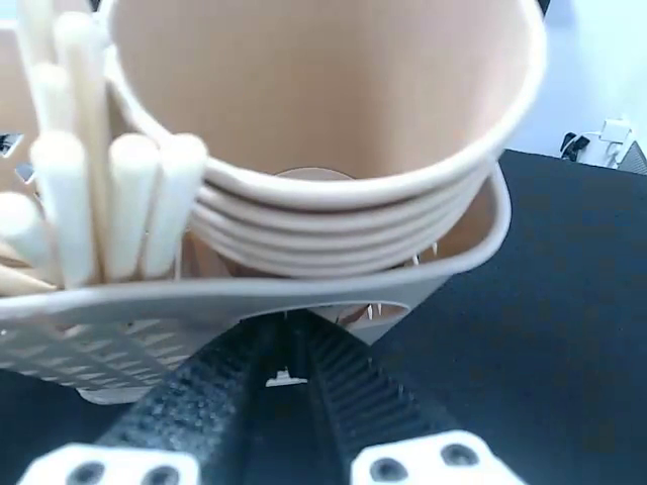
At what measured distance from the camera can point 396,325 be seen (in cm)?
24.9

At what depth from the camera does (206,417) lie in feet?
0.290

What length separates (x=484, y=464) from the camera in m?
0.075

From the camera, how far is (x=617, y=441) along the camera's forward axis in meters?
0.206

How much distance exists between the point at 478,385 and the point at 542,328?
2.22 inches

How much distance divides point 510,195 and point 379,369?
0.905 feet

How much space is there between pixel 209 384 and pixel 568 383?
7.87 inches

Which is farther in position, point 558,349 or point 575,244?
point 575,244

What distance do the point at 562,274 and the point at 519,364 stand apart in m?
0.080

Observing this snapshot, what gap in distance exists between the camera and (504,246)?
0.980 feet

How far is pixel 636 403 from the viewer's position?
22.0cm

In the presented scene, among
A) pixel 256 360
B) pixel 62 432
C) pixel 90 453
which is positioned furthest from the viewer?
pixel 62 432

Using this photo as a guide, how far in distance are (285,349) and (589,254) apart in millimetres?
252

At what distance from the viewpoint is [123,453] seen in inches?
3.01

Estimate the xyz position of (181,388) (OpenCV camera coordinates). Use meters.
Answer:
(-0.028, 0.032, 0.096)

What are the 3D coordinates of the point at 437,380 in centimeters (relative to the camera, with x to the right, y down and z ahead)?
(5.9, 7.1, 22.6)

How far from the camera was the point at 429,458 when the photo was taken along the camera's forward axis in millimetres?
76

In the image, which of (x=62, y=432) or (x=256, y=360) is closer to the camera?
(x=256, y=360)

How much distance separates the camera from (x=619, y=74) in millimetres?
1585

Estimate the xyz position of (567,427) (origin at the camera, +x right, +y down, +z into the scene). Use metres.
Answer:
(0.114, 0.088, 0.210)

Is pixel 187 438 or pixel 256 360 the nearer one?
pixel 187 438

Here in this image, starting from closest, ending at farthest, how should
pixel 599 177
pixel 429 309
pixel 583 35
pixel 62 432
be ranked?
pixel 62 432 → pixel 429 309 → pixel 599 177 → pixel 583 35
